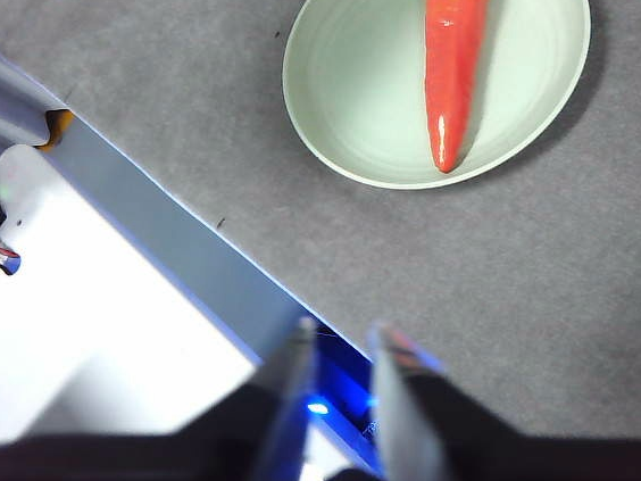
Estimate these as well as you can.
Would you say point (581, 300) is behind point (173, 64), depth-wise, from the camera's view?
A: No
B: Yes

A

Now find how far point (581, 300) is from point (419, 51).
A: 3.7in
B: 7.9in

B

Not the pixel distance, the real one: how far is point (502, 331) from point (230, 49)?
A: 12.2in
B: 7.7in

A

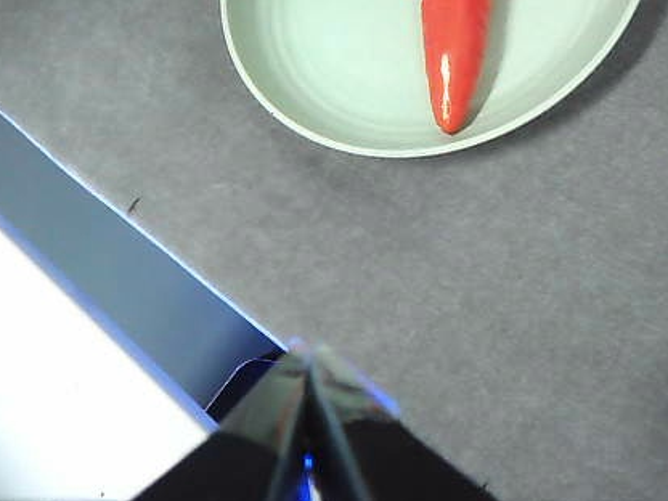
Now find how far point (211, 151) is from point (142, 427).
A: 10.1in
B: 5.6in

B

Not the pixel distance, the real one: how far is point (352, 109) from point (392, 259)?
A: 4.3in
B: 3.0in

B

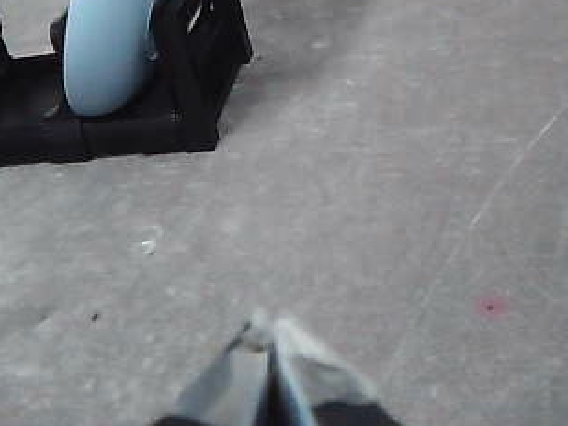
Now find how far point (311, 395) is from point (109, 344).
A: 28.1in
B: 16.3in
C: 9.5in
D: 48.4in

C

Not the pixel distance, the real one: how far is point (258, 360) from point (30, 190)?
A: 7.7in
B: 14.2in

B

